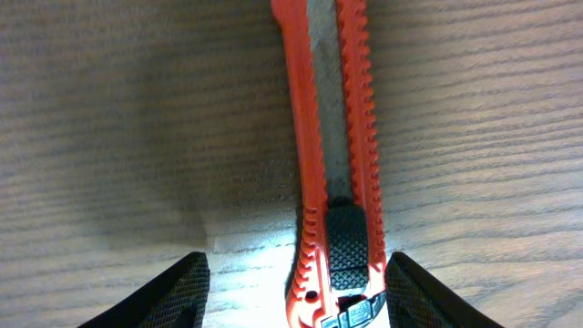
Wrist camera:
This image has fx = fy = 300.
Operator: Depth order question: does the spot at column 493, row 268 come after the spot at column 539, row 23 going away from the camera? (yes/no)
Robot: Yes.
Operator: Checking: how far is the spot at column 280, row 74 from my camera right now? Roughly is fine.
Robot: 9 centimeters.
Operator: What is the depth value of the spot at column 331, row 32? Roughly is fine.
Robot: 9 centimeters.
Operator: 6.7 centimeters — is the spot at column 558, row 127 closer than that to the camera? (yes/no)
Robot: No.
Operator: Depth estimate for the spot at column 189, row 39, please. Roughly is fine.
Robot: 9 centimeters.
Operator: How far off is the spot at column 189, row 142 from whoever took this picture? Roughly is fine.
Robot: 10 centimeters.
